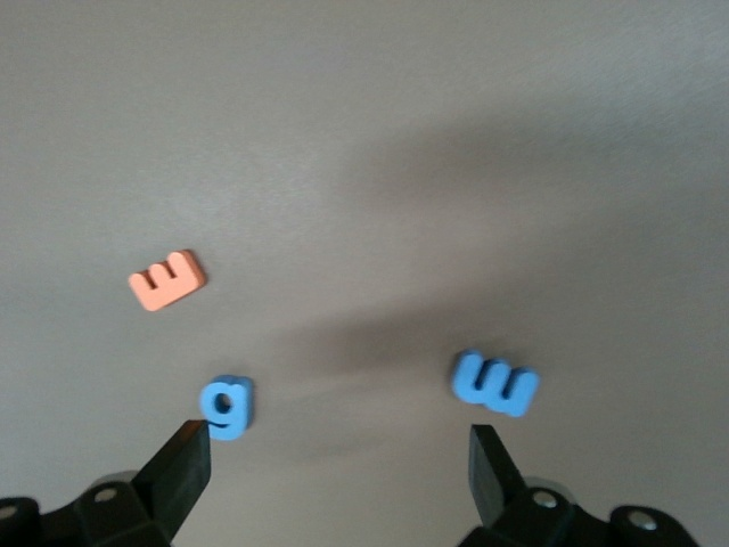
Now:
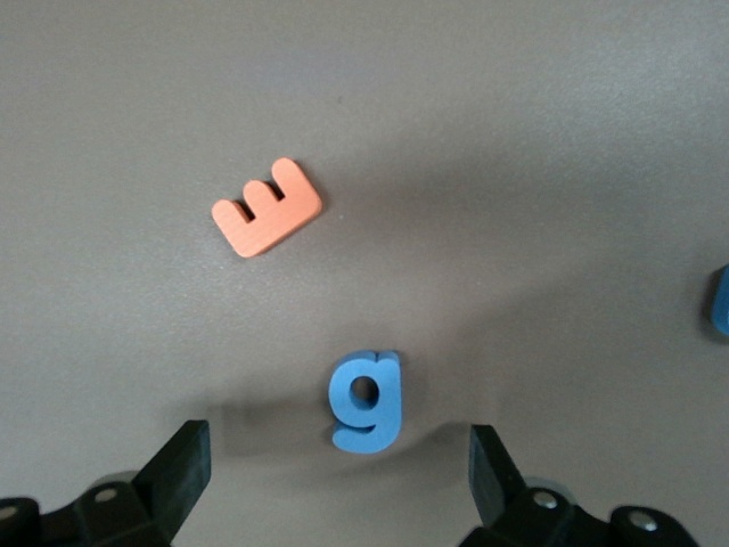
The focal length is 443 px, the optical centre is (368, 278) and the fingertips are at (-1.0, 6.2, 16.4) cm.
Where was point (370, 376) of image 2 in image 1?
[226, 393]
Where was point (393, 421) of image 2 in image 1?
[241, 421]
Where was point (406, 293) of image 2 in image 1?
[256, 339]
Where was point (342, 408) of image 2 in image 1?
[208, 412]
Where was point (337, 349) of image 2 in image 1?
[209, 373]
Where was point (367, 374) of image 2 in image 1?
[224, 392]
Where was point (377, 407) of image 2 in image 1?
[231, 412]
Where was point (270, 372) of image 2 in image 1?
[166, 387]
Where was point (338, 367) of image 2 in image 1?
[206, 386]
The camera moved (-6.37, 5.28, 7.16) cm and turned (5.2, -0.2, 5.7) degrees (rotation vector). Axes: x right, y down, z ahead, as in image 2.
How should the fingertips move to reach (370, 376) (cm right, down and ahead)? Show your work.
Match in image 1: (226, 393)
Lens distortion: small
Without the rotation = (226, 393) rotated by (-5.2, 0.2, -5.7) degrees = (238, 451)
Parallax in x = 238 - 370 = -132 px
Pixels from centre = 238 - 368 = -130 px
Depth = (focal length × move right - pixels from centre × move ahead) / parallax = (443 × (-6.37) - (-130) × 7.16) / (-132) = (-2821.91 - (-930.8)) / (-132) = -1891.11 / (-132) = 14.3 cm
Right of the camera = (x - centre x) × depth / focal length = (370 - 368) × 14.3 / 443 = 0.1 cm
Down from the camera = (y - centre y) × depth / focal length = (376 - 278) × 14.3 / 443 = 3.2 cm
Offset = (right, down, depth) - fingertips = (0.1, 3.2, 14.3) - (-1.0, 6.2, 16.4) = (1.1, -3.0, -2.1) cm
Between the fingers? no
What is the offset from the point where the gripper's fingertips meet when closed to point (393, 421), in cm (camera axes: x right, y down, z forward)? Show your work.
Match in image 1: (241, 421)
Lens distortion: small
Without the rotation = (241, 421) rotated by (-5.2, 0.2, -5.7) degrees = (256, 479)
Parallax in x = 256 - 393 = -137 px
Pixels from centre = 256 - 368 = -112 px
Depth = (focal length × move right - pixels from centre × move ahead) / parallax = (443 × (-6.37) - (-112) × 7.16) / (-137) = (-2821.91 - (-801.92)) / (-137) = -2019.99 / (-137) = 14.7 cm
Right of the camera = (x - centre x) × depth / focal length = (393 - 368) × 14.7 / 443 = 0.8 cm
Down from the camera = (y - centre y) × depth / focal length = (421 - 278) × 14.7 / 443 = 4.7 cm
Offset = (right, down, depth) - fingertips = (0.8, 4.7, 14.7) - (-1.0, 6.2, 16.4) = (1.8, -1.5, -1.7) cm
Between the fingers? maybe
